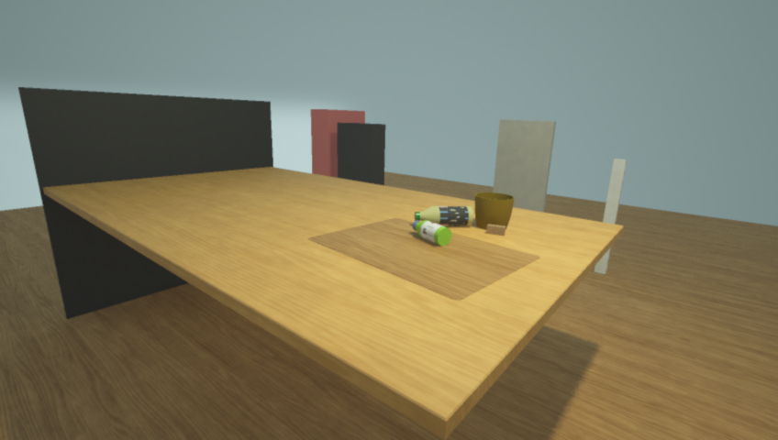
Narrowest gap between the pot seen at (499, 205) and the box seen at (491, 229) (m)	0.015
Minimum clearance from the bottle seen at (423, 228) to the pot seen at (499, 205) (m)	0.180
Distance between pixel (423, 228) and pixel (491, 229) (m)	0.225
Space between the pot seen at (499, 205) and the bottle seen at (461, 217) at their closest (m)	0.011
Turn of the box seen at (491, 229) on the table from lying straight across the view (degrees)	25
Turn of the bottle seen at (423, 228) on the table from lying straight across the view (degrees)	57
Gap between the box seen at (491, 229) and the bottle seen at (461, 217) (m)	0.052
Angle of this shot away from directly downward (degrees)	75
